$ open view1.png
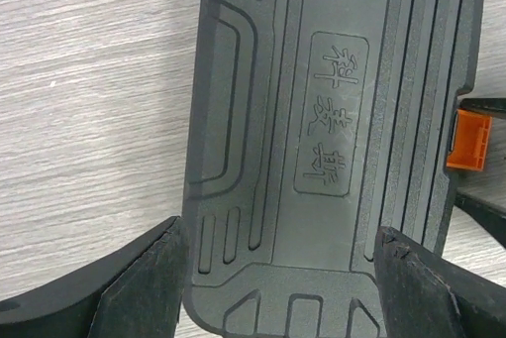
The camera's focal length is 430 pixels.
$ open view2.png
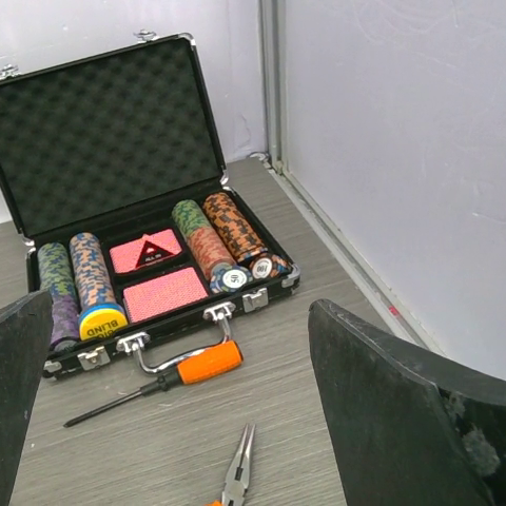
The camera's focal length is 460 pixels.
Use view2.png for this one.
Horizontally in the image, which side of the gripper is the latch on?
left
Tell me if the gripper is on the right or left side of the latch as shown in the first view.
left
